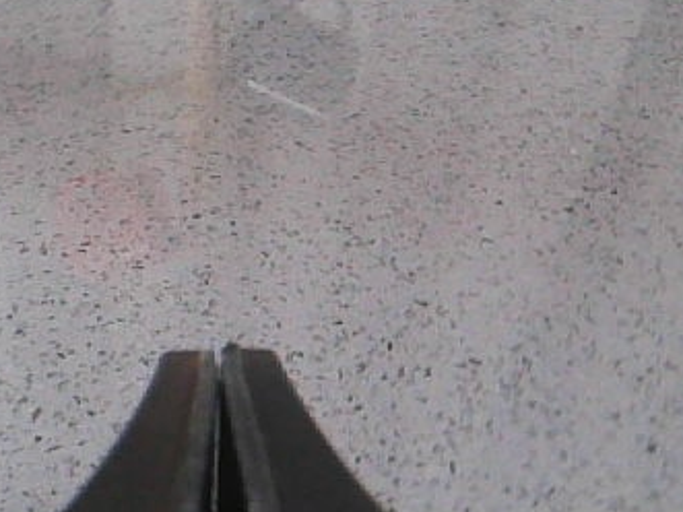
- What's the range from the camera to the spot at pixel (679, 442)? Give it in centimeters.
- approximately 26.0 cm
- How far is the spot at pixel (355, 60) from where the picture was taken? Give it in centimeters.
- approximately 39.8 cm
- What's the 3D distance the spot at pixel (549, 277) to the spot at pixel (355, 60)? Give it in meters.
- approximately 0.136 m
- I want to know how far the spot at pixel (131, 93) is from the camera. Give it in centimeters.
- approximately 35.9 cm
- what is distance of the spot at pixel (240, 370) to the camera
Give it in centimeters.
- approximately 10.6 cm
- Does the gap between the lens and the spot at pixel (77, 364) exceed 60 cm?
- no
